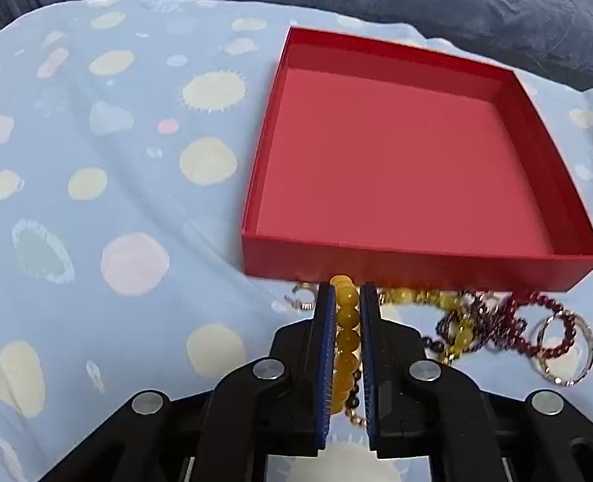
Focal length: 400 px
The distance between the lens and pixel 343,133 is 33 cm.
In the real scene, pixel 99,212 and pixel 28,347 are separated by 11 cm, point to point.
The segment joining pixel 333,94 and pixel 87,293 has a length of 27 cm.
